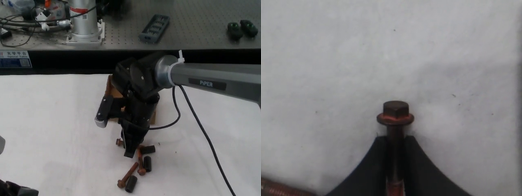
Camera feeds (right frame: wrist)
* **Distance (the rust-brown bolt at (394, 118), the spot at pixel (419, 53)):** 0.037 meters
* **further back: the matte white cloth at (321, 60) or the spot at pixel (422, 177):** the matte white cloth at (321, 60)
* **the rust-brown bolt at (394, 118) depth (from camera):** 0.101 meters
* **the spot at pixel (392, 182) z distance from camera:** 0.107 meters
